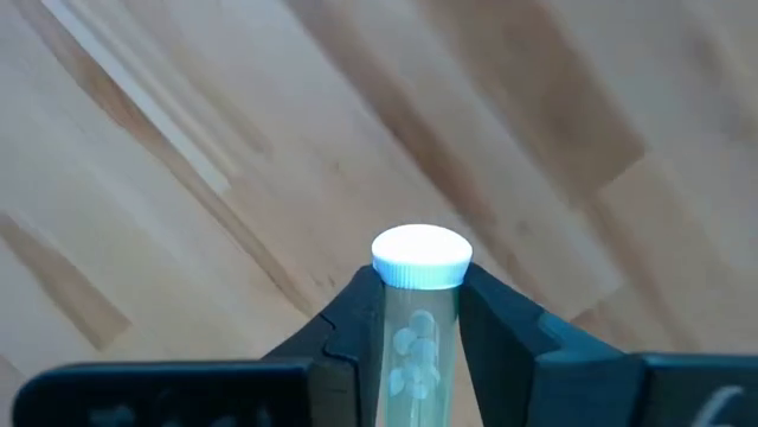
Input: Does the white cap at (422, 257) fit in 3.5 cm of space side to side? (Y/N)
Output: Y.
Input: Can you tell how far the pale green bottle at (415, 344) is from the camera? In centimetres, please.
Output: 10.0 cm.
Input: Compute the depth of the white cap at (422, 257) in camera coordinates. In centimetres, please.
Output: 9.5 cm.
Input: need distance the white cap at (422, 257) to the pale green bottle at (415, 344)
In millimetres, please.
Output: 24 mm.
